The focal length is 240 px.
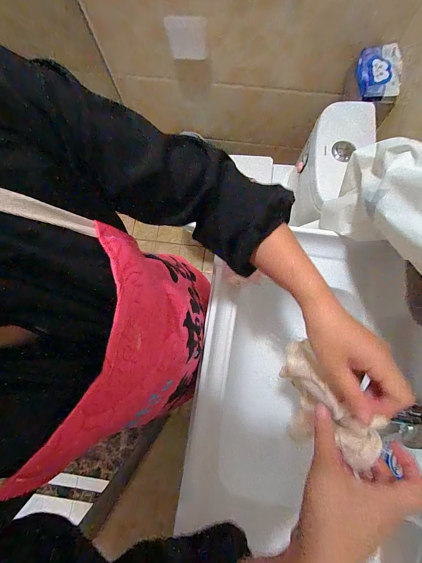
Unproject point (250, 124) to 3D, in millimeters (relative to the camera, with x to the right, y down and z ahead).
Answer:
(181, -718, 1084)

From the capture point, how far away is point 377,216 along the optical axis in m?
0.36

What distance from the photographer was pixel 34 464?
181 millimetres

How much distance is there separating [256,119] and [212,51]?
30.8 cm

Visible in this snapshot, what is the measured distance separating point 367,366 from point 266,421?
457 millimetres

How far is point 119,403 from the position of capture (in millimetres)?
238

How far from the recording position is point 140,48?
0.85 meters

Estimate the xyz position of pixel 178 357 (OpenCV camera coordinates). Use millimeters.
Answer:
(-49, 115, 363)

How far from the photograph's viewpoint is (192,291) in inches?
20.53

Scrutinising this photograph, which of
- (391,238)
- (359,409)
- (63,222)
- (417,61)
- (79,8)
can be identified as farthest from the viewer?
(79,8)

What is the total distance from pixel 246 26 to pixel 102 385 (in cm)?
112.0

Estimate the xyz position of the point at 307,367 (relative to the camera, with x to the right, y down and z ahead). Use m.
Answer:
(0.127, 0.114, 0.317)

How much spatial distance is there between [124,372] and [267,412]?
0.52 meters

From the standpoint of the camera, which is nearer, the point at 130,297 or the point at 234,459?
the point at 130,297

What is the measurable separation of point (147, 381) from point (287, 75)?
1151 millimetres

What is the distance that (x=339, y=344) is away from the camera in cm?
25.1

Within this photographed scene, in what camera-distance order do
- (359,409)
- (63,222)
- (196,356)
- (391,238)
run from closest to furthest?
(63,222) < (359,409) < (391,238) < (196,356)

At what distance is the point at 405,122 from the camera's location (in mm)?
657

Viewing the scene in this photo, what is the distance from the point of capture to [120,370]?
0.21 m

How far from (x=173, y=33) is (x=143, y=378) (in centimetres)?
104.9

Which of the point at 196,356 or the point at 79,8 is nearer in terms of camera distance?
the point at 196,356

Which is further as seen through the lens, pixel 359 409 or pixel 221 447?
pixel 221 447

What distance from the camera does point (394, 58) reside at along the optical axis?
68.6 centimetres
